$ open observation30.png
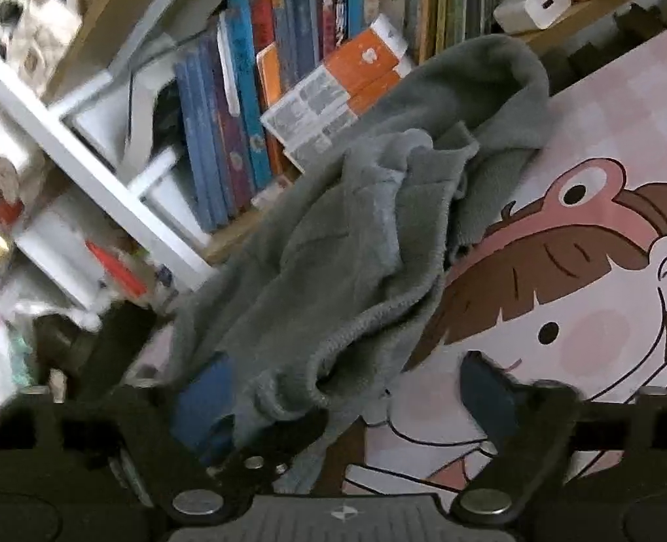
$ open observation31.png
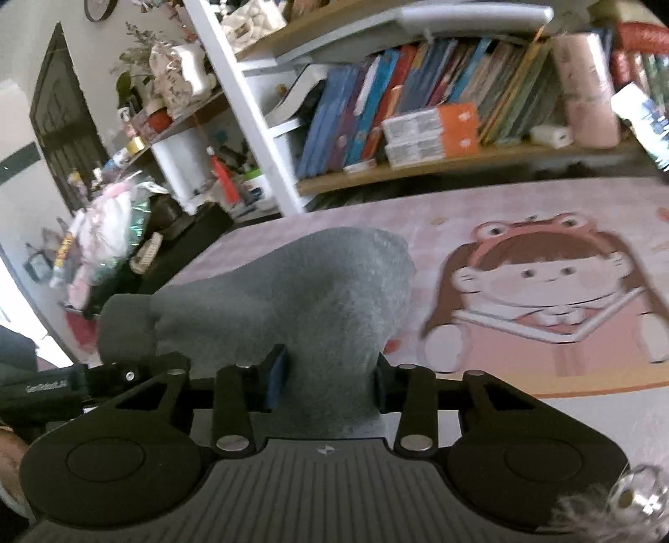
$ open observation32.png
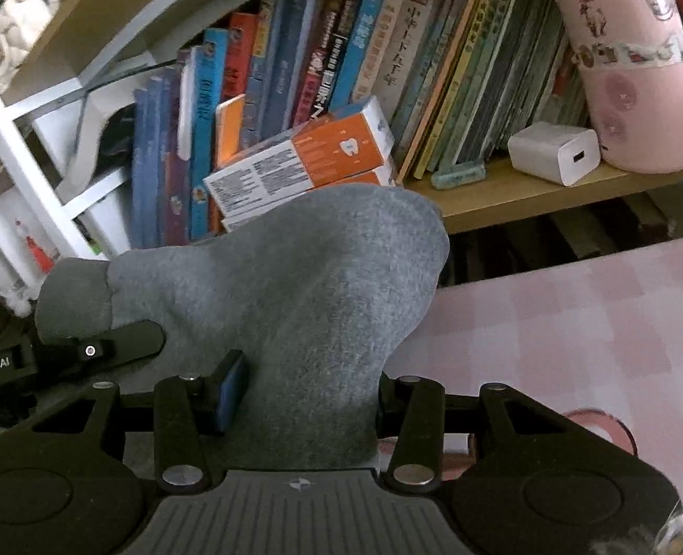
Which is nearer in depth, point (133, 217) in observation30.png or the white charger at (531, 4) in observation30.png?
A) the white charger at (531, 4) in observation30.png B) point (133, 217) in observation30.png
A) the white charger at (531, 4) in observation30.png
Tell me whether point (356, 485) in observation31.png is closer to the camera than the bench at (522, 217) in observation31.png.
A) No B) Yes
B) Yes
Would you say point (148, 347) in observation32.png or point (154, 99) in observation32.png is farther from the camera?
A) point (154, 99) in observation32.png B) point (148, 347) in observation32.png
A) point (154, 99) in observation32.png
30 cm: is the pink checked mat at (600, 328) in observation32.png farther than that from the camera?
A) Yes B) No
B) No
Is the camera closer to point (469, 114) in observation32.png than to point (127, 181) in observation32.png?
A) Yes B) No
A) Yes
